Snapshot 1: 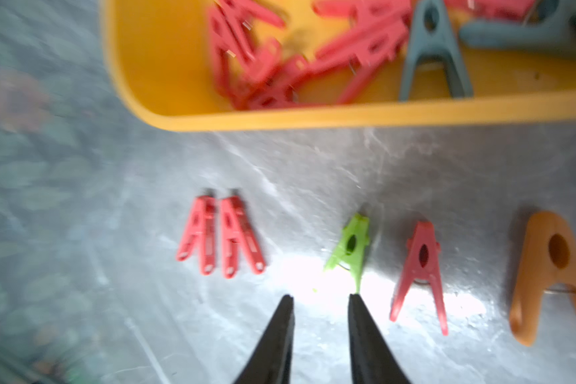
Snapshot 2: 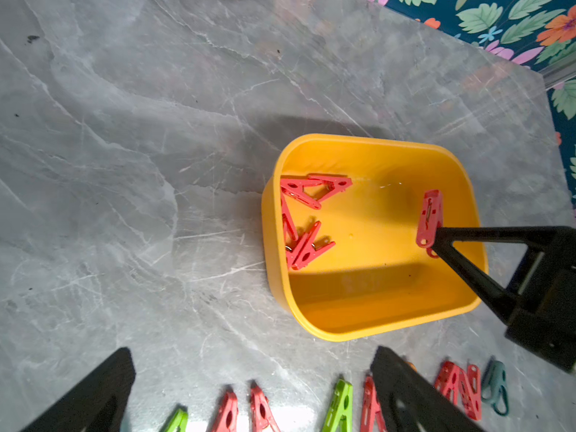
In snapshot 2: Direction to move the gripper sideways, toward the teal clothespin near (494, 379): right.
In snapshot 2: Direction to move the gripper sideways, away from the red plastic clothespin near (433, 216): left.
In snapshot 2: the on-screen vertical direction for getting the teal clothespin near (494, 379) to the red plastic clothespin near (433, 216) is up
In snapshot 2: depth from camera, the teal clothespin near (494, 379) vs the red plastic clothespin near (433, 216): farther
